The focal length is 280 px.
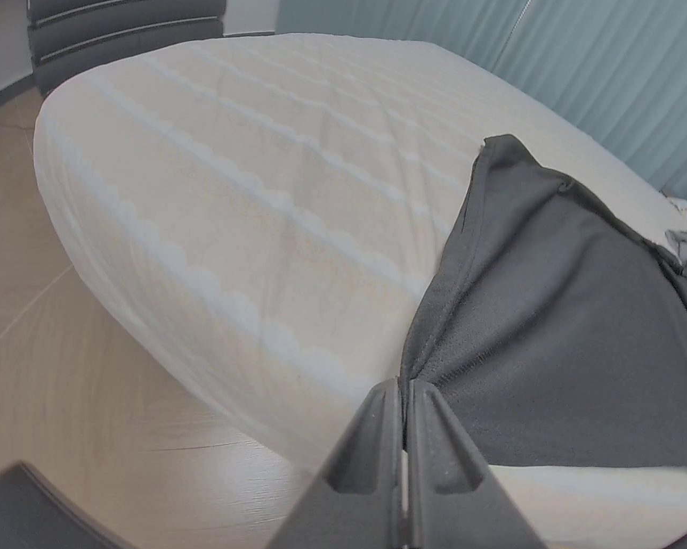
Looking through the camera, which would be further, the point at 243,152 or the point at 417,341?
the point at 243,152

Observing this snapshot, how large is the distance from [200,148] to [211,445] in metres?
0.454

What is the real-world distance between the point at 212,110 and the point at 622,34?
5.939 ft

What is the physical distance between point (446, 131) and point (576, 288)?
266 millimetres

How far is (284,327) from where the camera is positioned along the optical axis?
0.152 meters

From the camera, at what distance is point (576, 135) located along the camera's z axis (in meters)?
0.714

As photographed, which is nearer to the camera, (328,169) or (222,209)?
(222,209)

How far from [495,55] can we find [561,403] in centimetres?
172.3

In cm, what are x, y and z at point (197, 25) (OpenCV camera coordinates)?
(-101.0, -148.6, 126.2)

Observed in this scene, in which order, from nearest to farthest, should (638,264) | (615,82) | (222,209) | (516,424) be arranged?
(516,424) < (222,209) < (638,264) < (615,82)

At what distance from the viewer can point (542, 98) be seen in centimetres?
107.5

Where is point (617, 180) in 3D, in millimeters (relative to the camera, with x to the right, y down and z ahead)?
(781, -262, 518)

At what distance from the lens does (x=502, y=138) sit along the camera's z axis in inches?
11.51

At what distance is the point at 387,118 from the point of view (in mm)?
306

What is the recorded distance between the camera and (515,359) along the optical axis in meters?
0.143

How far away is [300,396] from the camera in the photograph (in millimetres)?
145

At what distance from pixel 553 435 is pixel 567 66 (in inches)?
68.36

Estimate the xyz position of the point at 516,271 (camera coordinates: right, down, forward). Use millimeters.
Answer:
(129, 0, 181)

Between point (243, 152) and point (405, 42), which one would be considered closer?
point (243, 152)

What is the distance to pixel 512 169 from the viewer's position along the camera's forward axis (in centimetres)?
27.9

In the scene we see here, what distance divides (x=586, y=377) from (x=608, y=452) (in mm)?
56

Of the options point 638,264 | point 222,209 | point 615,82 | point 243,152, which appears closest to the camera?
point 222,209

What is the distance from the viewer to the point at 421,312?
14.4cm
